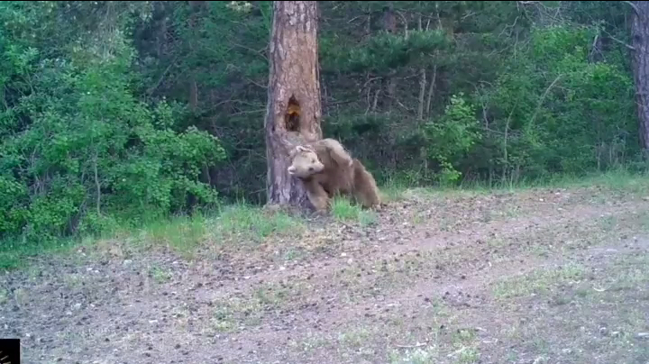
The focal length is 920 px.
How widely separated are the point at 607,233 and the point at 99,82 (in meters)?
7.76

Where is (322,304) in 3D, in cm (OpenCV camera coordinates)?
(-2, 108, 806)

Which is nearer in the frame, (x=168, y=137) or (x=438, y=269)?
(x=438, y=269)

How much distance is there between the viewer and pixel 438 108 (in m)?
19.1

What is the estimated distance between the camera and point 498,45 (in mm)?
18938

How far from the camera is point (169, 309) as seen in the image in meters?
8.29

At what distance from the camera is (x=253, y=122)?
751 inches

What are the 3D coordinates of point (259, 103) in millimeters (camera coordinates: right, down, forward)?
(-1355, -1635, 19125)

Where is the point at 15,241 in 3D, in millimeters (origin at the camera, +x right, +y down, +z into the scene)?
(-4366, 835, 13047)

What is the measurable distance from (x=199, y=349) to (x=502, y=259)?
10.4ft

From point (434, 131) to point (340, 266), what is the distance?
9100 millimetres

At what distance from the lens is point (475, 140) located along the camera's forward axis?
18.4 meters

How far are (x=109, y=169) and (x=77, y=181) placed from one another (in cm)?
51

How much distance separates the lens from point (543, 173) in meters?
17.7

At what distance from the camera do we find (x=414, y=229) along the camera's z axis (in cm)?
1031

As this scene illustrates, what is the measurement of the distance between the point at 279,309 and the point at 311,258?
1.51 m

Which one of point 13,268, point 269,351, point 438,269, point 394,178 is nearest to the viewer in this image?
point 269,351

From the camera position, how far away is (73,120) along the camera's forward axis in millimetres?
13648

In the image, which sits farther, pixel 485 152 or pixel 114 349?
pixel 485 152

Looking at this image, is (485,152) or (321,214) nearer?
(321,214)

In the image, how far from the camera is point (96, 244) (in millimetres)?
10805

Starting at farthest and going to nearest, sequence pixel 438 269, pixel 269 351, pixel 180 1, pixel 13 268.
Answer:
pixel 180 1 → pixel 13 268 → pixel 438 269 → pixel 269 351

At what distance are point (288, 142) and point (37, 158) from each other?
162 inches
